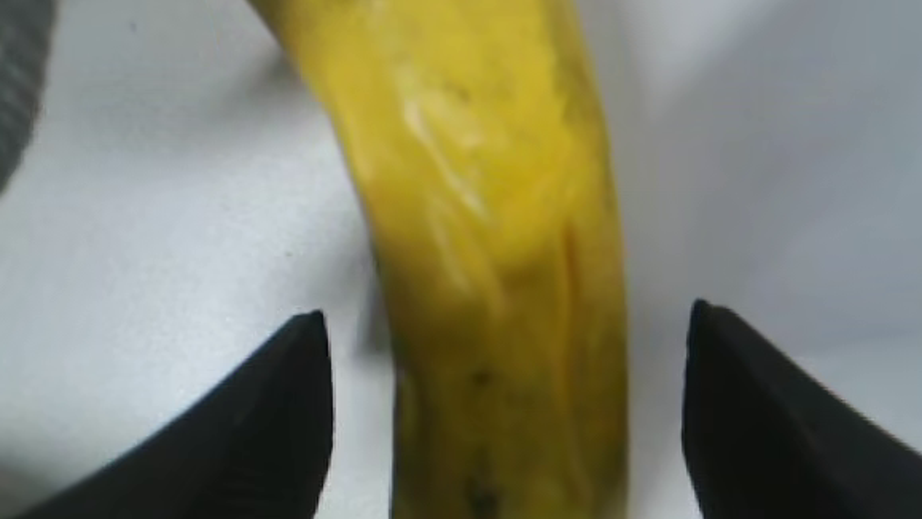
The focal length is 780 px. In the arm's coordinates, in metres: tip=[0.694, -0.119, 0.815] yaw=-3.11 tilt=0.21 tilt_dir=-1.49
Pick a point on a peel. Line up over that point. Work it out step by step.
Peel: at (478, 166)
Spot straight below the gripper: (505, 364)
Error right in the image ≈ -0.004 m
Error up in the image ≈ 0.035 m
Image right, in the arm's axes = (cos(yaw), sin(yaw)) = (cos(-3.11), sin(-3.11)) = (-1.000, -0.032)
Image up, in the arm's axes = (-sin(yaw), cos(yaw)) = (0.032, -1.000)
Move = error right × image right + error up × image up = -0.004 × (-1.000, -0.032) + 0.035 × (0.032, -1.000) = (0.005, -0.035) m
New position = tip + move = (0.694, -0.119) + (0.005, -0.035) = (0.699, -0.154) m
Distance to move = √(0.005² + (-0.035)²) = 0.035 m
Already lined up (within 0.02 m)? 0.035 ≥ 0.02, so no
